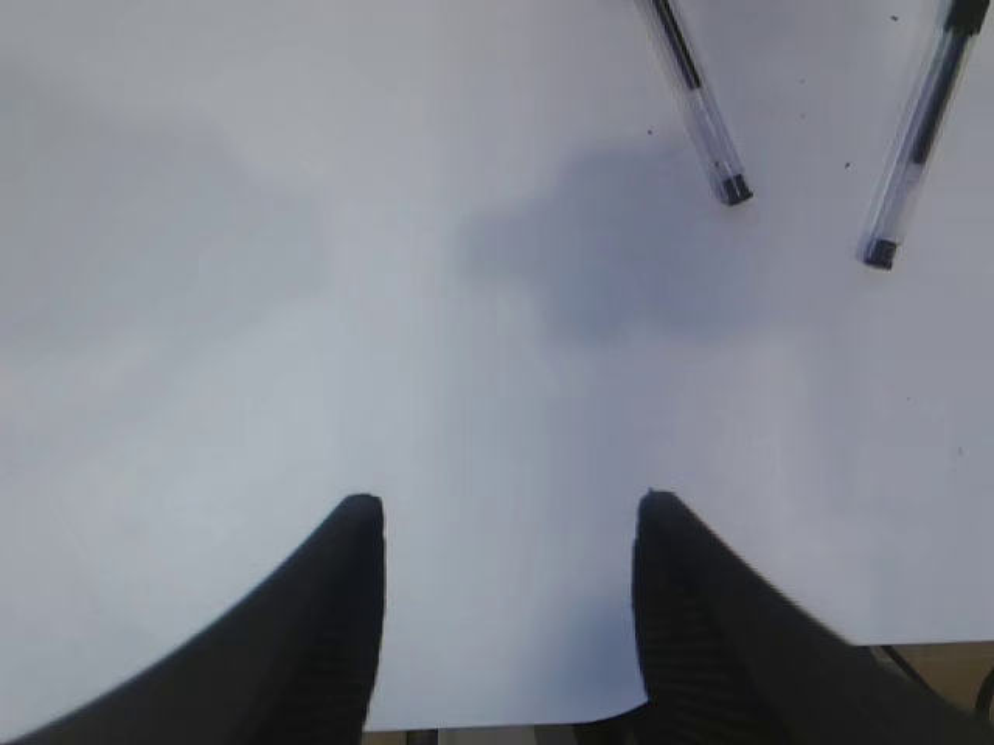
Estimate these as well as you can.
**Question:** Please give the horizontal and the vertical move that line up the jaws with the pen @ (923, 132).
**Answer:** Right: 14.2 centimetres and up: 4.7 centimetres

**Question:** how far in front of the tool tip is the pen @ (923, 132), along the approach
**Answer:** 17.2 centimetres

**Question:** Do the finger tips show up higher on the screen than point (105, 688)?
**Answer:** Yes

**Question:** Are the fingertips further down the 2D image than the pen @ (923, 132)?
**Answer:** Yes

